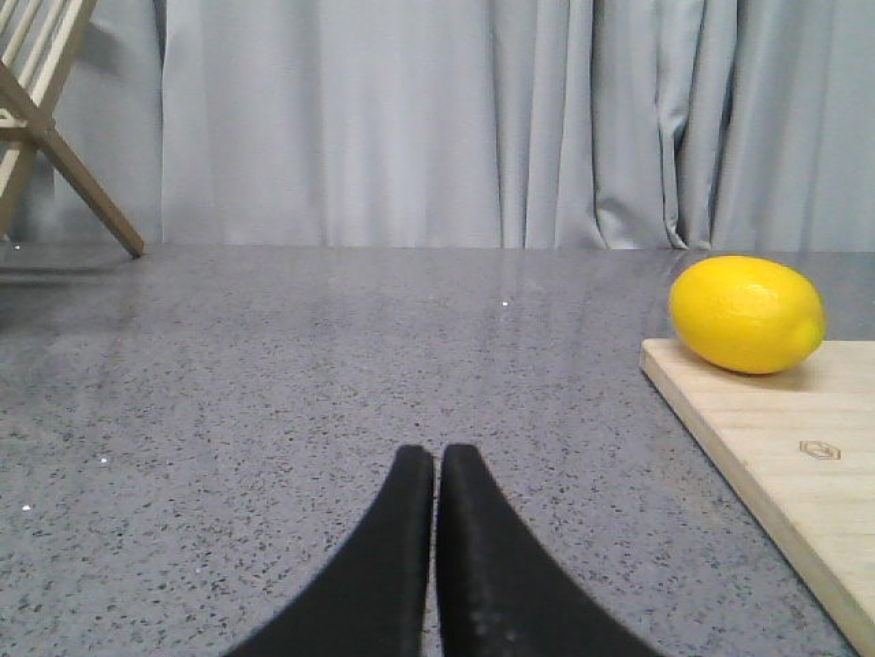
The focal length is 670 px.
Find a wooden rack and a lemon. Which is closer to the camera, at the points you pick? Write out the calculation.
Wooden rack: at (40, 96), depth: about 53.0 cm
Lemon: at (748, 312), depth: about 35.6 cm
Comparison: 35.6 < 53.0
Closer: lemon
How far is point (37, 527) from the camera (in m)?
0.277
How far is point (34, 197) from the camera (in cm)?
73.0
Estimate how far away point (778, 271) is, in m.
0.367
